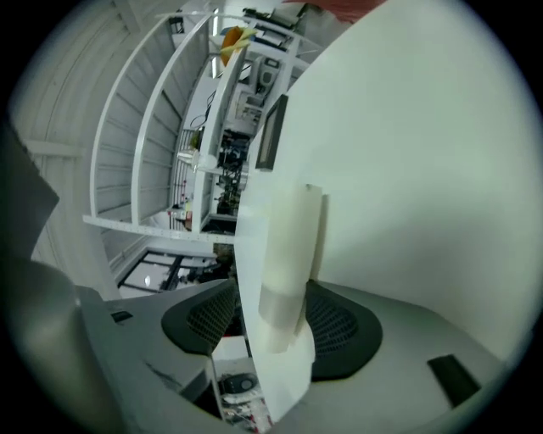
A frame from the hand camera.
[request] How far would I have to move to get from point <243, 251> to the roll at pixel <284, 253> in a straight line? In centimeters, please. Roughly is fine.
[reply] Just about 38 centimeters.
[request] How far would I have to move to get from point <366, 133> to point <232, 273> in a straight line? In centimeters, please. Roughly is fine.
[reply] Just about 363 centimeters.
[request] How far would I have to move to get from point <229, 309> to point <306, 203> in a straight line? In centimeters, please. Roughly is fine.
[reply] Just about 11 centimeters.
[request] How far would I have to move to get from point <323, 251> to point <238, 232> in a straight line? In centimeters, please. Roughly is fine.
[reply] Just about 54 centimeters.
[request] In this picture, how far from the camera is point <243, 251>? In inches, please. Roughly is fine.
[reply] 17 inches.
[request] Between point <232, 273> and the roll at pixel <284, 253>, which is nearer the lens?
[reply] The roll at pixel <284, 253> sits closer.
